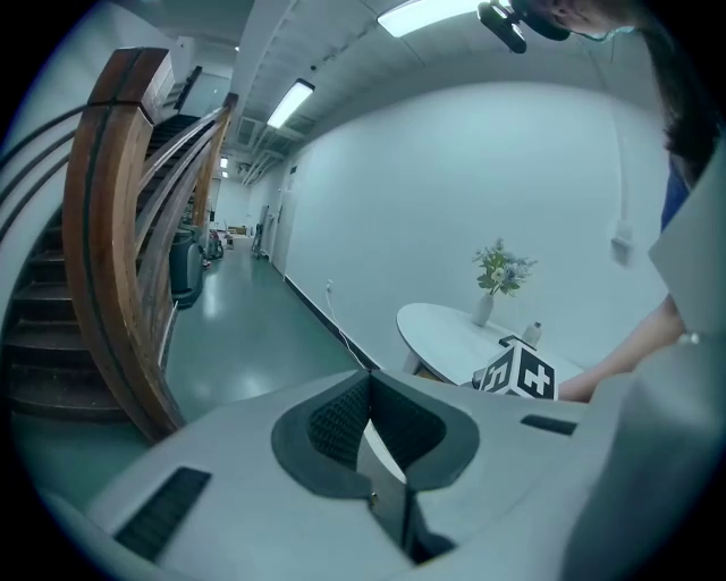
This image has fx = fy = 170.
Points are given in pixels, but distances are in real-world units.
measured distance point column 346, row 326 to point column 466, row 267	1.0 m
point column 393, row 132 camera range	1.1 m
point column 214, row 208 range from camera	3.0 m
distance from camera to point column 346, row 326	1.4 m
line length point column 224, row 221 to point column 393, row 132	4.2 m
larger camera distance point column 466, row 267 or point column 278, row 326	Point column 278, row 326
